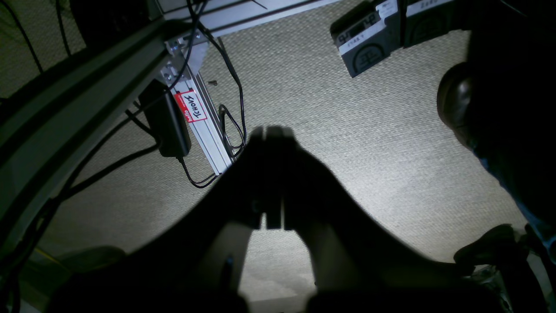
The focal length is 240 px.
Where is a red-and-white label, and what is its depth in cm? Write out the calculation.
Location: (190, 104)
Endpoints: (183, 92), (198, 120)
Apparent size = sqrt((198 - 183)**2 + (120 - 92)**2) = 32 px
Real size ~ 7.1 cm
Distance from the camera = focal length * real size / apparent size = 240 * 7.1 / 32 = 53.2 cm
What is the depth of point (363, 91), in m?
0.628
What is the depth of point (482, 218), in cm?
103.3
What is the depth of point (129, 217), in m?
0.981
